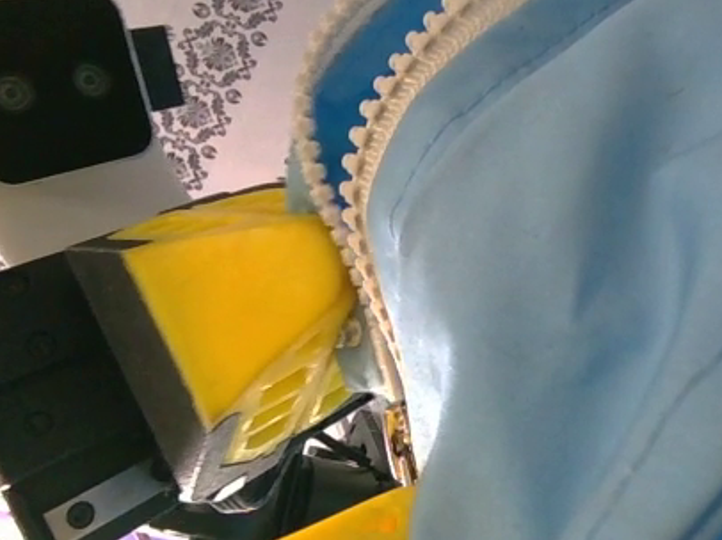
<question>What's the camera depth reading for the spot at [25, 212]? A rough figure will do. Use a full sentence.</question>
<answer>Relative to the camera, the spot at [25, 212] sits at a depth of 7 in.</answer>
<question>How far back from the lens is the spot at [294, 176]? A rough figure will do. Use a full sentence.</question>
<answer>Along the camera's viewing axis, the spot at [294, 176] is 5 in out.</answer>
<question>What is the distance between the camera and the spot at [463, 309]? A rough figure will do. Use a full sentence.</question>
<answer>The photo places the spot at [463, 309] at a depth of 3 in.</answer>
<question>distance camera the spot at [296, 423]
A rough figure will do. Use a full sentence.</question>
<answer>The distance between the lens and the spot at [296, 423] is 6 in.</answer>
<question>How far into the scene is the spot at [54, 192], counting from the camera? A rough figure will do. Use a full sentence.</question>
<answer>The camera sees the spot at [54, 192] at a depth of 7 in.</answer>
